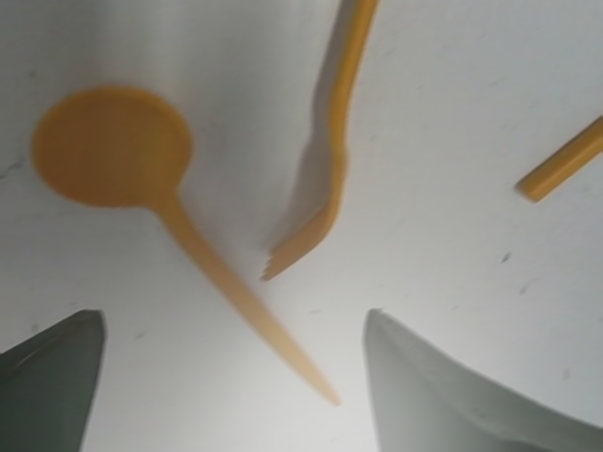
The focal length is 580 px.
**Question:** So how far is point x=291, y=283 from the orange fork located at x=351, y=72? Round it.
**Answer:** 8 centimeters

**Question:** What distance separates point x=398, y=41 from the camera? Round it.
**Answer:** 16 centimeters

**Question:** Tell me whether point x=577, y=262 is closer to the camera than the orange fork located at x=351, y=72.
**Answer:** No

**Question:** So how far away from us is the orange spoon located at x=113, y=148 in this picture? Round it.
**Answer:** 15 centimeters

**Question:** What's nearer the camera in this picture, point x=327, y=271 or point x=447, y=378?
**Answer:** Point x=447, y=378

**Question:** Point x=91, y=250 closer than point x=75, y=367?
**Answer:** No

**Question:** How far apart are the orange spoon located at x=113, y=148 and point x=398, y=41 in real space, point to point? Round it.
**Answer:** 8 centimeters

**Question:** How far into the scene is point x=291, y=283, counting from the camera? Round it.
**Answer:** 21 centimeters

